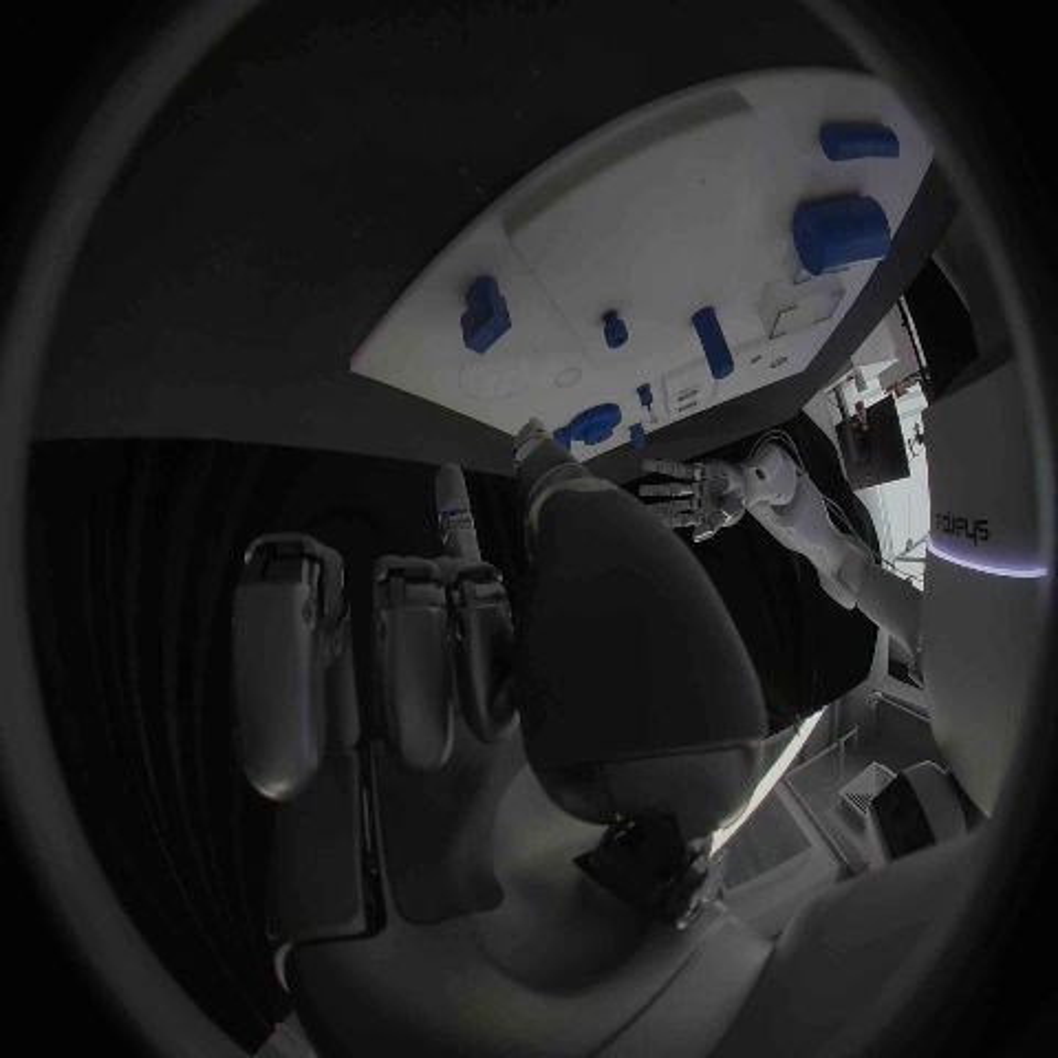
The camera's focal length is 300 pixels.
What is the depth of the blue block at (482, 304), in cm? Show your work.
Physical span: about 3.0 cm
Opposite edges: (479, 279), (489, 346)
Span in the image = sqrt((489 - 479)^2 + (346 - 279)^2) = 68 px
Depth = focal length * physical span / span in the image = 300 * 3.0 / 68 = 13.2 cm
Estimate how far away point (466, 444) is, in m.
0.318
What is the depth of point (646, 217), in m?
0.093
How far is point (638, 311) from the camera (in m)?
0.153
